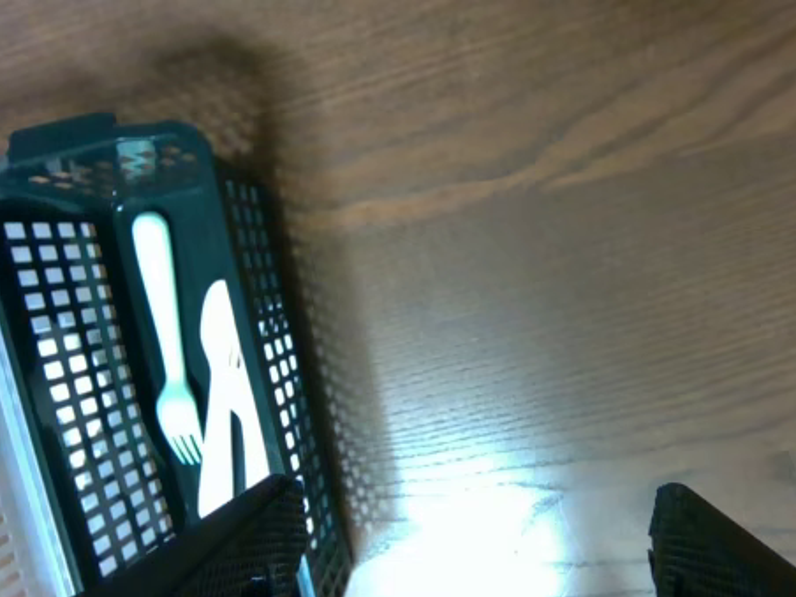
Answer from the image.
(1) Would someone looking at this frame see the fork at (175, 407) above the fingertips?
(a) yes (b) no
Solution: (a) yes
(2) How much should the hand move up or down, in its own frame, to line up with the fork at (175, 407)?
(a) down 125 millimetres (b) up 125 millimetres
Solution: (a) down 125 millimetres
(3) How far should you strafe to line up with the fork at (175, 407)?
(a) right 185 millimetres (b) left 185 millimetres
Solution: (b) left 185 millimetres
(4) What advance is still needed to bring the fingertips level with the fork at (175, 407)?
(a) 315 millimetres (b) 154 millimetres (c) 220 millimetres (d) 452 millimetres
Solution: (c) 220 millimetres
